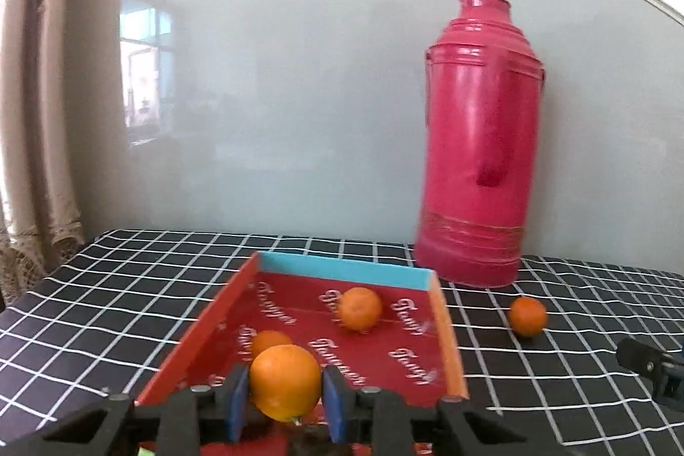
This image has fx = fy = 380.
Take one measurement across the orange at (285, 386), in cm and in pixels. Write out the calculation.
Physical size: about 3.0 cm
Edges: (285, 344), (285, 423)
Apparent size = 423 - 344 = 79 px
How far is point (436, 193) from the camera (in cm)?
41.7
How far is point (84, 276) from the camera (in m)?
0.438
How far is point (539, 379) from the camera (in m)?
0.263
